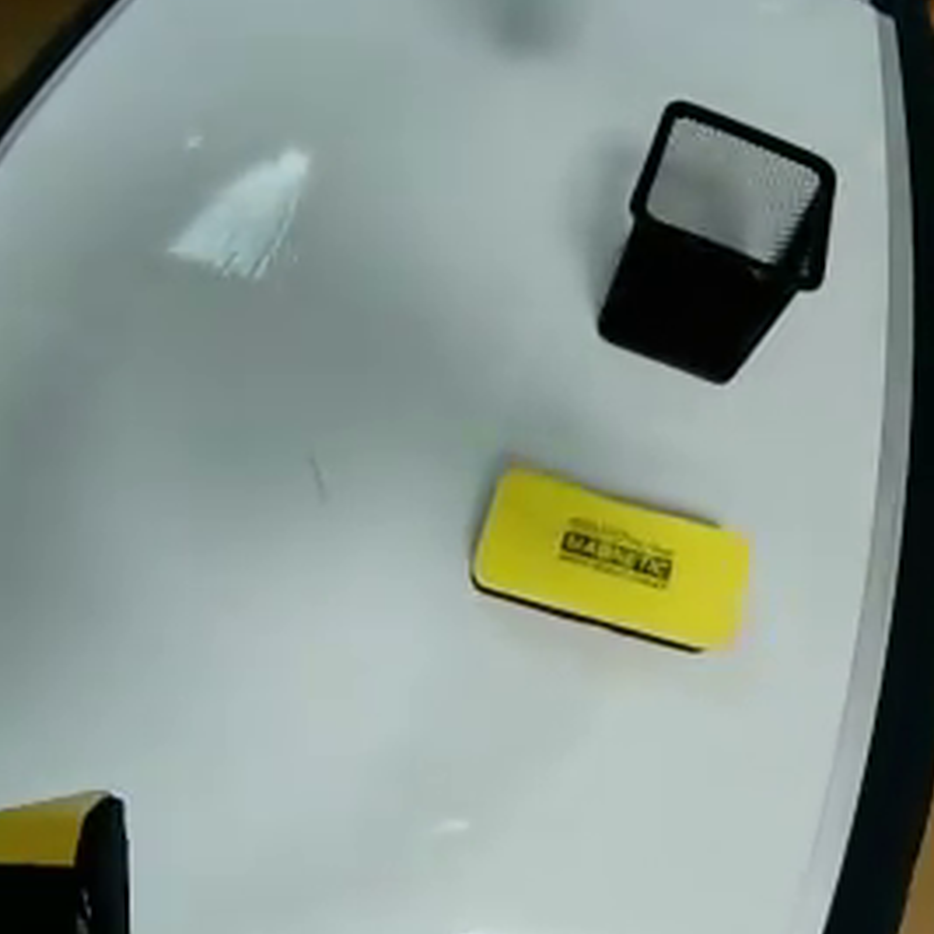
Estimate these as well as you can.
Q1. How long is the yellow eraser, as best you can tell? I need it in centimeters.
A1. 10.9

